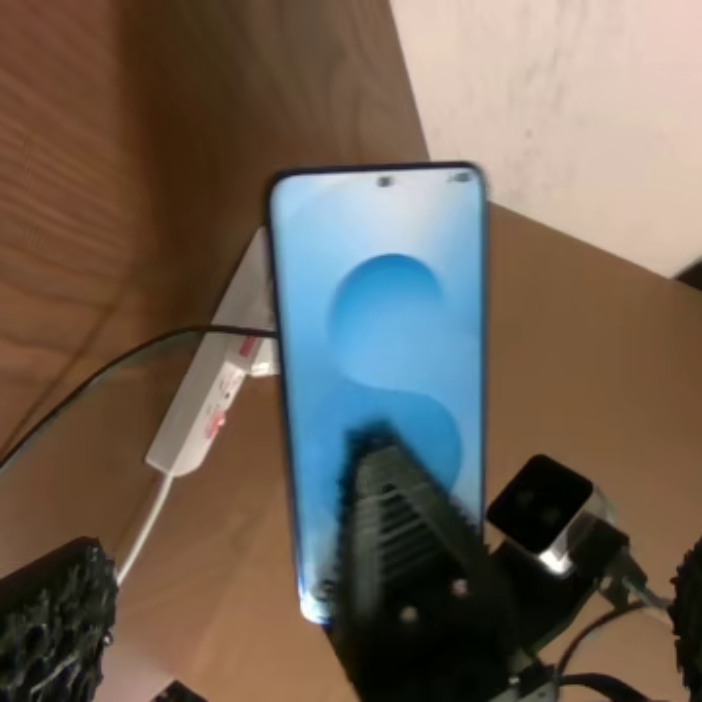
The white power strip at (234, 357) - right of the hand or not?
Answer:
No.
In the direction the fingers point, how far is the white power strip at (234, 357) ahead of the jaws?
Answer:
34.3 cm.
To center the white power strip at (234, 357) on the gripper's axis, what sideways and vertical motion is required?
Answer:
Left 12.3 cm, down 13.6 cm.
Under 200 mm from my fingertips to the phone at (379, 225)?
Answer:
Yes.
